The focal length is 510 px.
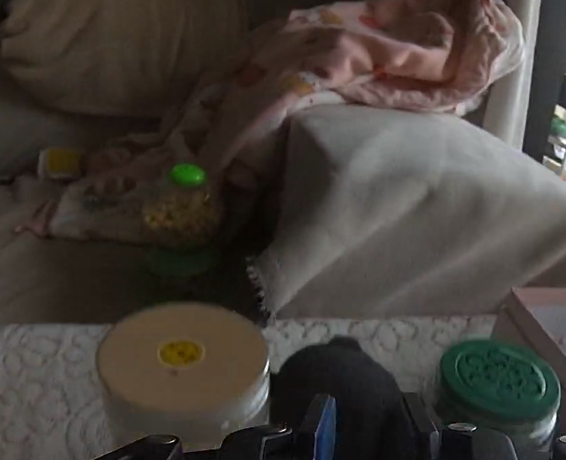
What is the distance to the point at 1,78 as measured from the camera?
82.5 cm

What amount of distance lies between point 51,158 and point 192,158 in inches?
15.14

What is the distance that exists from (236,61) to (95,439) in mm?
525

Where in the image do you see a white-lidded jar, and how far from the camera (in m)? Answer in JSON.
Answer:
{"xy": [183, 364], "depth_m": 0.197}

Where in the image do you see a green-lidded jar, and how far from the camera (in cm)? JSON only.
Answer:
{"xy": [497, 385], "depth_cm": 22.3}

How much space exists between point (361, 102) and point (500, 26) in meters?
0.217

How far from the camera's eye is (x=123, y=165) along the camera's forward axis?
753 millimetres

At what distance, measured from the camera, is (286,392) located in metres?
0.248

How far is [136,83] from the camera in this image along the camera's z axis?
0.845m

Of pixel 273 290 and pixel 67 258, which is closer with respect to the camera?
pixel 273 290

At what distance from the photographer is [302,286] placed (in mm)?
346

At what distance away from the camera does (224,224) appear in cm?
54.1

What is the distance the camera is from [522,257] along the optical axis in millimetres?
396

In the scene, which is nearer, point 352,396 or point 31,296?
point 352,396

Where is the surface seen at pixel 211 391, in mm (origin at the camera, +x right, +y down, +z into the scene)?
(-28, 60, 184)

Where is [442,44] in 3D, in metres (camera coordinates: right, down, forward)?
(0.186, -0.230, 0.577)

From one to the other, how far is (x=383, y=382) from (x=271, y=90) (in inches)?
15.48

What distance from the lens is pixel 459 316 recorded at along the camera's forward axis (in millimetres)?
418

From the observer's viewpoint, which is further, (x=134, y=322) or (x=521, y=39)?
(x=521, y=39)

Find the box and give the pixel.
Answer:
[564, 344]
